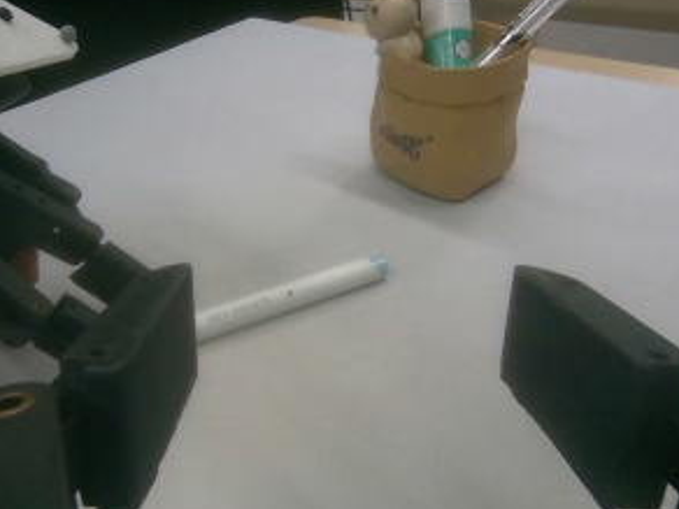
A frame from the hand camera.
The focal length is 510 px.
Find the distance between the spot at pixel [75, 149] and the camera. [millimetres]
Roughly 380 mm from the viewpoint.

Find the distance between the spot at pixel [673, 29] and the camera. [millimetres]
Roughly 1450 mm from the viewpoint.

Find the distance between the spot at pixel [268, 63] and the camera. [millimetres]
Roughly 497 mm from the viewpoint.

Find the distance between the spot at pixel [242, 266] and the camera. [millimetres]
Roughly 261 mm from the viewpoint.

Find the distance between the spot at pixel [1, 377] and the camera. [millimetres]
Roughly 212 mm from the viewpoint.

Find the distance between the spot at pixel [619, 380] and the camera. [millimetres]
Roughly 75 mm from the viewpoint.

